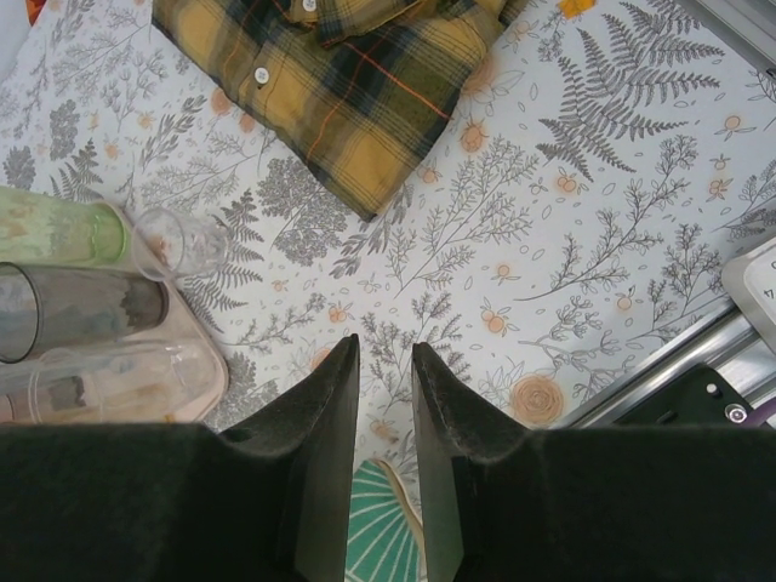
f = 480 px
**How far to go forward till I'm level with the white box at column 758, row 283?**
10.2 cm

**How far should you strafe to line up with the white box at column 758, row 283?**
Right: 21.8 cm

